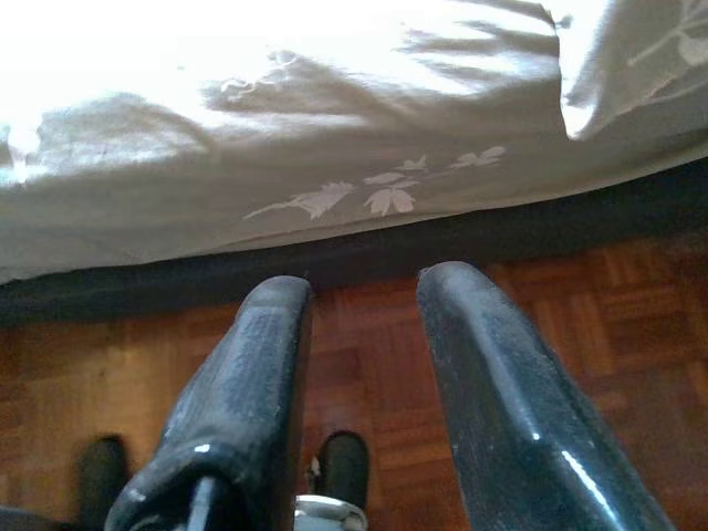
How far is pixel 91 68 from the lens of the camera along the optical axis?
0.289 metres

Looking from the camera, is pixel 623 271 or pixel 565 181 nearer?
pixel 565 181

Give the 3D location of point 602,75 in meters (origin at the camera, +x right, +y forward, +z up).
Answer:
(0.127, 0.222, 0.096)

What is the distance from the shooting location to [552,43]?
0.275 meters

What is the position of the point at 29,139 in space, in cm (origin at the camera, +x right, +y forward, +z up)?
(-21.9, 29.8, 8.4)

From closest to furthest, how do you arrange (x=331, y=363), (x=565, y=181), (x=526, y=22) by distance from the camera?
1. (x=526, y=22)
2. (x=565, y=181)
3. (x=331, y=363)

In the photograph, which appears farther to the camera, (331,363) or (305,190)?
(331,363)

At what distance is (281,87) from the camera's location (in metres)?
0.292

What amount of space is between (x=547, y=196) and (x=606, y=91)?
0.227 metres

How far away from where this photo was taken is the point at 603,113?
236mm

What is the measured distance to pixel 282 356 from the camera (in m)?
0.064

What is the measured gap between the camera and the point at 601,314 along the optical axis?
0.696 m

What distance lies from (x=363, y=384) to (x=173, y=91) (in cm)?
51.9

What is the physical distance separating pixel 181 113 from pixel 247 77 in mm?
50

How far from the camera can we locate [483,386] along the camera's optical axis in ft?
0.211

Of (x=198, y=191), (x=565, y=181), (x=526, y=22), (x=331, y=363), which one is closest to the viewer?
(x=526, y=22)

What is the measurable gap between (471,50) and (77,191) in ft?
0.958

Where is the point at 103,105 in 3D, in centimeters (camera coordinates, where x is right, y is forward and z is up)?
(-16.6, 29.3, 10.6)

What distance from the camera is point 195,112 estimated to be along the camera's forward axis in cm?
29.6

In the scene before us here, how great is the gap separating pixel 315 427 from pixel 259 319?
2.181 feet

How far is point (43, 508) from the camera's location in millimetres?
675

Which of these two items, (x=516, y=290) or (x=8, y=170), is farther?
(x=516, y=290)

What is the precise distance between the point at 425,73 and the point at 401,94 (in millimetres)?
20
